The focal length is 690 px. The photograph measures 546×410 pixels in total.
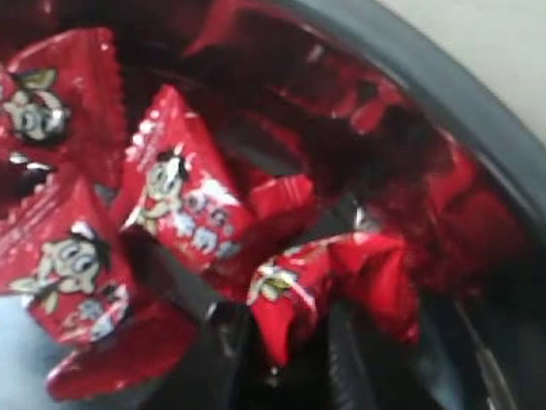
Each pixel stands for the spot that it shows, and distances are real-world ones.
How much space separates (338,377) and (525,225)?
0.108 ft

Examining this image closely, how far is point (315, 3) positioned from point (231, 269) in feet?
0.155

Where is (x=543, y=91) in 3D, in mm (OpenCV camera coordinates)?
(53, -22, 133)

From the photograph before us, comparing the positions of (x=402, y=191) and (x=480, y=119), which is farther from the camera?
(x=402, y=191)

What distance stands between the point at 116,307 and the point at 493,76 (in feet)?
0.274

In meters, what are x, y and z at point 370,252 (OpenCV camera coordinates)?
(0.016, 0.008, 0.114)

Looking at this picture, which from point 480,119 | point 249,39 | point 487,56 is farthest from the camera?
point 487,56

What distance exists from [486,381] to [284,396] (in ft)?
0.113

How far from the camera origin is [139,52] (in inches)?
5.12

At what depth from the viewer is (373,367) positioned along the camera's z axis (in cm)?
9.3

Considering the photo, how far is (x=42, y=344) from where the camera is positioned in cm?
13.5

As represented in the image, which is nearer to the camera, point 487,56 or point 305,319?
point 305,319

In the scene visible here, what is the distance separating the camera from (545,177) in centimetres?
9.0

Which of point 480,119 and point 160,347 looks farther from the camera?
point 160,347

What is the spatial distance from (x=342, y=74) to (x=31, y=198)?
0.062 meters

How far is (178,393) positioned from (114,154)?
0.058 meters

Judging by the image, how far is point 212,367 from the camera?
93 mm

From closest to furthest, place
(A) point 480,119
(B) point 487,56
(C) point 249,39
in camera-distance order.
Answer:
(A) point 480,119 → (C) point 249,39 → (B) point 487,56

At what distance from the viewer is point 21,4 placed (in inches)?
4.96

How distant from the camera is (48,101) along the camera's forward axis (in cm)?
12.6

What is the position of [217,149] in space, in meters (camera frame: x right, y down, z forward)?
(-0.010, -0.010, 0.124)

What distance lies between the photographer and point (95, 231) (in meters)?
0.123

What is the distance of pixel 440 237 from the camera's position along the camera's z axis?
0.114m
